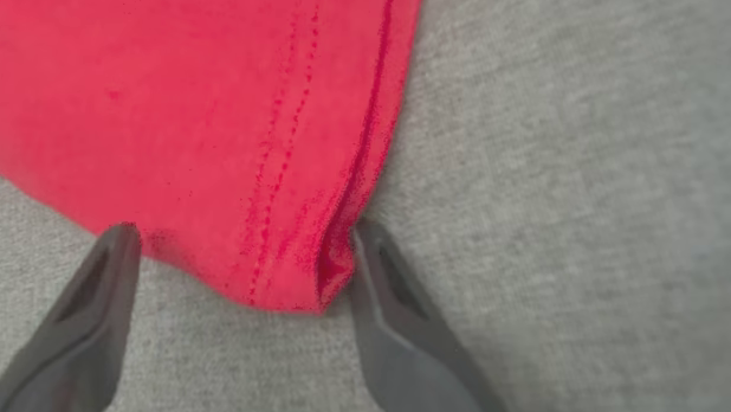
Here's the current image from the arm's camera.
sensor-to-point at column 46, row 198 distance:
4.9 inches
the point at column 135, row 26–the point at column 88, row 79 distance:
0.6 inches
the point at column 165, row 411 / the point at column 78, row 104 distance:
2.6 inches
real distance the point at column 46, row 198 to the point at column 37, row 147:
0.5 inches
depth of the point at column 117, row 33:
4.9 inches
the point at column 88, row 79 depth estimate:
4.8 inches
viewer distance to the point at column 78, row 104:
4.7 inches
